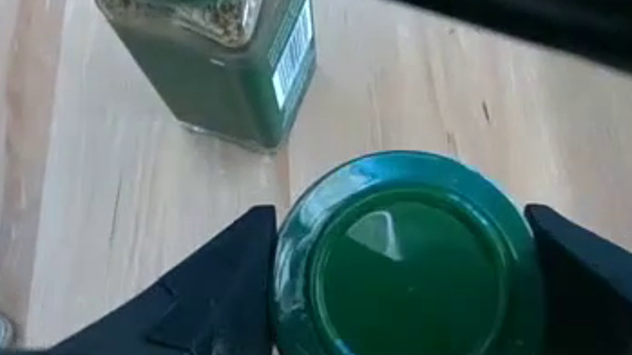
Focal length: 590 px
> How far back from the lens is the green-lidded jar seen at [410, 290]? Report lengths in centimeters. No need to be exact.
9
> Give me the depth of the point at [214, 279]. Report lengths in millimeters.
76
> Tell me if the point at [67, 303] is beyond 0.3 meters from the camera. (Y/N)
N
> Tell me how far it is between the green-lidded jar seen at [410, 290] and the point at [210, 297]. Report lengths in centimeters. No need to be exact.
3
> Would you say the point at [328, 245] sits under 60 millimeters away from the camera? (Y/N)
N
